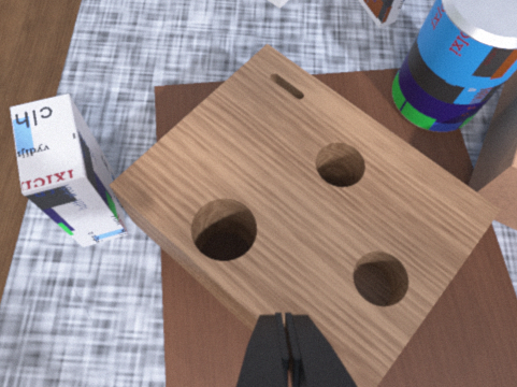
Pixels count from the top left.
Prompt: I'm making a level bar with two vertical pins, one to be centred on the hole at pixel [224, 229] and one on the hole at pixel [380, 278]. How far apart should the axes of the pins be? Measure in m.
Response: 0.096

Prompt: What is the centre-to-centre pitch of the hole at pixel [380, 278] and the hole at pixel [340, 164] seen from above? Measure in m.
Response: 0.076

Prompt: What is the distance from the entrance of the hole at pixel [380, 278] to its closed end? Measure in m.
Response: 0.032

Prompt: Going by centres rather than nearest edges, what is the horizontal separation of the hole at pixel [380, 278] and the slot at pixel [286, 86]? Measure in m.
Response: 0.142

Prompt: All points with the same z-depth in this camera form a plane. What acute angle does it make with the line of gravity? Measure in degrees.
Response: 67

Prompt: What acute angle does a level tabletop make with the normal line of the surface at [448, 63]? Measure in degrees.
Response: 0

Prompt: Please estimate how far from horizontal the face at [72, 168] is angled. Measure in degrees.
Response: 0

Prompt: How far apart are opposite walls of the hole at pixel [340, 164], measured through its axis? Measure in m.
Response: 0.032

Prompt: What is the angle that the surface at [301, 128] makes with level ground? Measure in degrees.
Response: 0

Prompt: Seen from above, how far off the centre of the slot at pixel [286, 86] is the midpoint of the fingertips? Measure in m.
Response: 0.174

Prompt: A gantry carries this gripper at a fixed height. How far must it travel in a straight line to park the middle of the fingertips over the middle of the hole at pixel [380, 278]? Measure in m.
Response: 0.080

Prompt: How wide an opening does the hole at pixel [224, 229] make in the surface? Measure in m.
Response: 0.040

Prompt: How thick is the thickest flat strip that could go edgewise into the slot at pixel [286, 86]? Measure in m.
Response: 0.007

